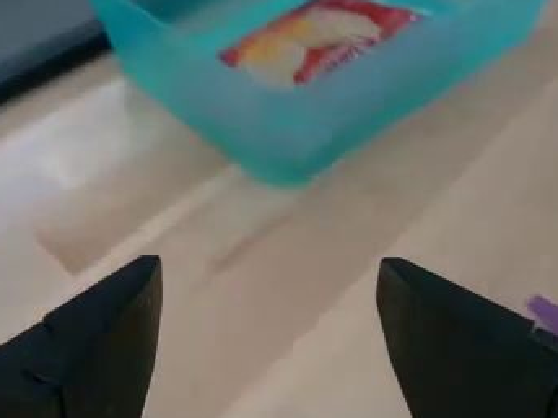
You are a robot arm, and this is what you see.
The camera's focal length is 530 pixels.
what sideways move puts the gripper in line with the red snack packet seen at [321, 34]? [m]
=> 0.06 m to the right
Along the direction of approach, how far does the red snack packet seen at [321, 34] lie ahead of the tips? [m]
=> 0.27 m
Quick one: in the hand's frame, is the red snack packet seen at [321, 34] up or down from the tool line, and how far? [m]
=> 0.03 m up
